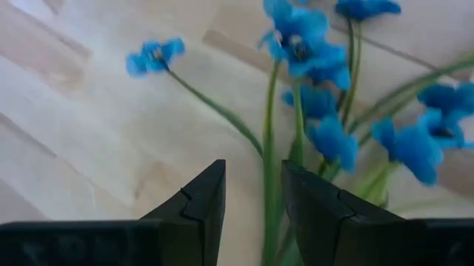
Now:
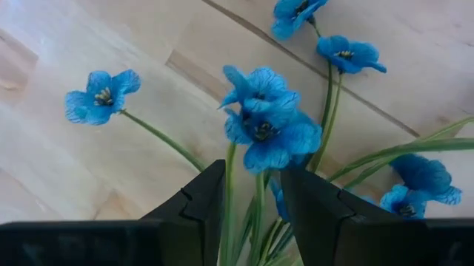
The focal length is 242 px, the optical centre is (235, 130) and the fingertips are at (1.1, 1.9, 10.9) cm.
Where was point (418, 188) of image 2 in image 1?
[452, 111]
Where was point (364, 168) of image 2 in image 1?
[393, 104]
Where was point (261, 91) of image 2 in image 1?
[296, 22]
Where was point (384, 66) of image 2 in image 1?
[398, 5]
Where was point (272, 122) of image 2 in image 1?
[309, 40]
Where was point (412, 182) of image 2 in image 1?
[443, 105]
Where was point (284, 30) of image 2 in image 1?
out of view
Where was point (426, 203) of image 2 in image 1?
[463, 123]
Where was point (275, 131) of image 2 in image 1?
[312, 52]
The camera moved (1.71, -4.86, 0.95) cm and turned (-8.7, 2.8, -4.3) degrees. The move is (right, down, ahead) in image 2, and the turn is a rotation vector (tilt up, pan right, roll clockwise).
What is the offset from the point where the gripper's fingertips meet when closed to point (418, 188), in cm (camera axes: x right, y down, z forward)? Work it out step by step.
Same point in image 1: (452, 111)
Lens distortion: small
Without the rotation = (452, 111) rotated by (8.7, -2.8, 4.3) degrees = (437, 91)
Shift in y = 91 - 188 = -97 px
Pixels from centre = 91 - 130 = -39 px
Depth = (focal length * move down - pixels from centre * move ahead) / shift = (242 * (-4.86) - (-39) * 0.95) / (-97) = (-1176.12 - (-37.05)) / (-97) = -1139.07 / (-97) = 11.7 cm
Right of the camera ≈ 9.0 cm
Down from the camera ≈ 2.9 cm
Offset = (right, down, depth) - fingertips = (9.0, 2.9, 11.7) - (1.1, 1.9, 10.9) = (7.9, 1.0, 0.8) cm
Is that point where the fingertips would close? no
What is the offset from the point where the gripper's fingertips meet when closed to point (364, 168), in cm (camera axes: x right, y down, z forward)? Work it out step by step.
Same point in image 1: (393, 104)
Lens distortion: small
Without the rotation = (393, 104) rotated by (8.7, -2.8, 4.3) degrees = (383, 79)
Shift in y = 79 - 168 = -89 px
Pixels from centre = 79 - 130 = -51 px
Depth = (focal length * move down - pixels from centre * move ahead) / shift = (242 * (-4.86) - (-51) * 0.95) / (-89) = (-1176.12 - (-48.45)) / (-89) = -1127.67 / (-89) = 12.7 cm
Right of the camera = (x - centre x) * depth / focal length = (364 - 235) * 12.7 / 242 = 6.8 cm
Down from the camera = (y - centre y) * depth / focal length = (168 - 130) * 12.7 / 242 = 2.0 cm
Offset = (right, down, depth) - fingertips = (6.8, 2.0, 12.7) - (1.1, 1.9, 10.9) = (5.7, 0.1, 1.8) cm
Is that point where the fingertips would close? no
